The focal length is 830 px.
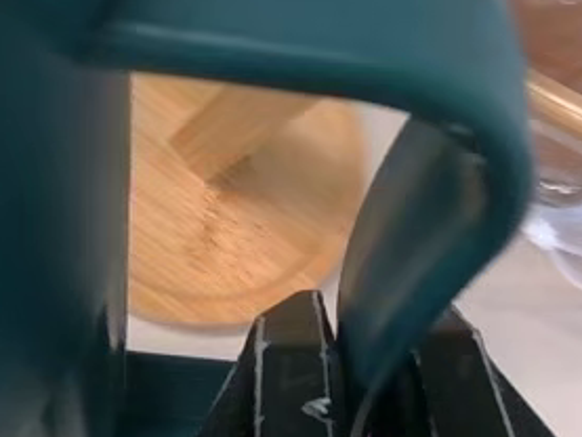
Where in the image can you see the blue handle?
(440, 137)

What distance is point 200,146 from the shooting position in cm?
26.5

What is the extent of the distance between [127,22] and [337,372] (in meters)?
0.038

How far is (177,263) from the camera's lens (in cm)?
26.7

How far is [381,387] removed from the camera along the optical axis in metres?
0.076

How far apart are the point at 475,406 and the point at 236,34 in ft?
0.124

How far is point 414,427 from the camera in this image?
0.229 feet

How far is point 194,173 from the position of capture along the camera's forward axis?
275mm

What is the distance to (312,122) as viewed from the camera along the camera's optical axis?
0.298 meters

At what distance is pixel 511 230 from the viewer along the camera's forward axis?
0.206 feet

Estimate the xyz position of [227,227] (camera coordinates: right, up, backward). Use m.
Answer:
(-0.021, -0.003, -0.276)

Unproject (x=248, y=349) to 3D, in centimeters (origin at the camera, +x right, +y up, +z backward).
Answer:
(-0.4, -1.2, -7.8)

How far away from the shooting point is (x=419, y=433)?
69 millimetres
